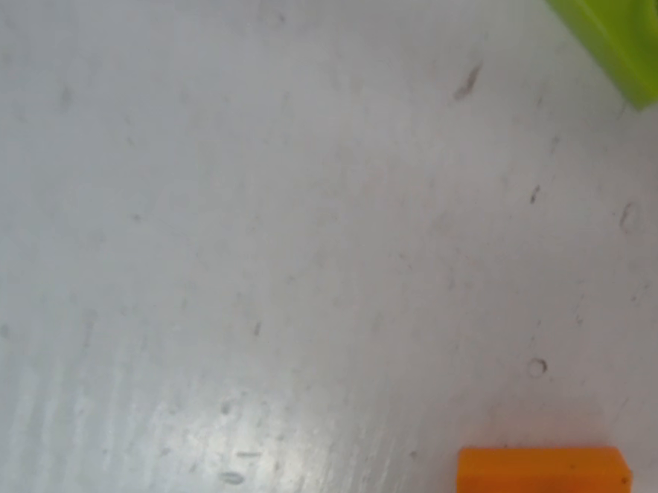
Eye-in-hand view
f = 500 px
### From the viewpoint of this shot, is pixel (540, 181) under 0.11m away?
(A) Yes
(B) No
A

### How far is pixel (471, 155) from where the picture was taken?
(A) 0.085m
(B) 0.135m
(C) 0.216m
A

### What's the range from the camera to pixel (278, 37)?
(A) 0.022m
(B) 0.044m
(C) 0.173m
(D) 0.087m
D

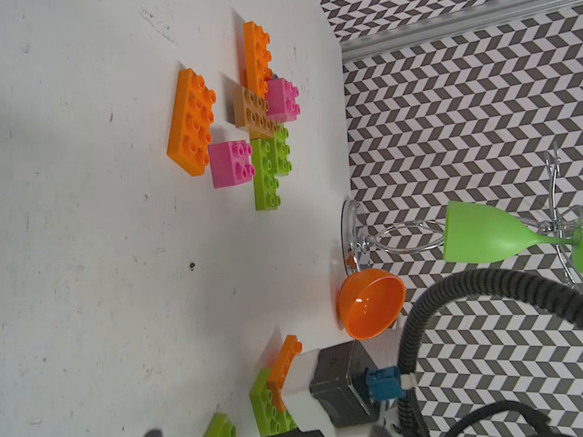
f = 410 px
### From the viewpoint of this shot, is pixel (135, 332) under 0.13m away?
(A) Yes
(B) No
B

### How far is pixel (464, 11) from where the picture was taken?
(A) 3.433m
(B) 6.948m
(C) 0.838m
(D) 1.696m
C

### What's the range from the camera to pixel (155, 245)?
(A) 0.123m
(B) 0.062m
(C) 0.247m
C

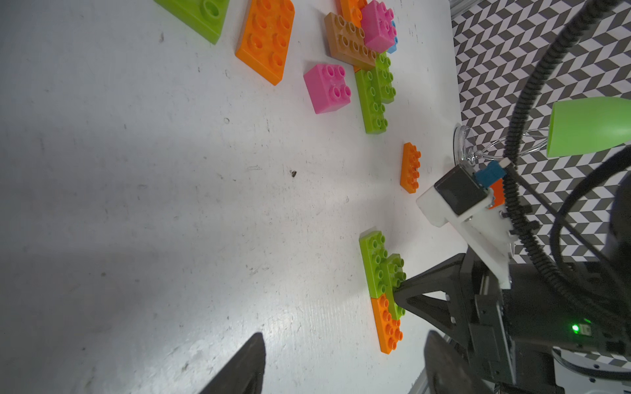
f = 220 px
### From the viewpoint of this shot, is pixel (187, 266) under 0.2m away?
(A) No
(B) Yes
B

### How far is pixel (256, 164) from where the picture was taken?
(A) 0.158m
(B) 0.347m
A

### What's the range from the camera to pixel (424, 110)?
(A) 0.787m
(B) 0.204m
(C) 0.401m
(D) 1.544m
C

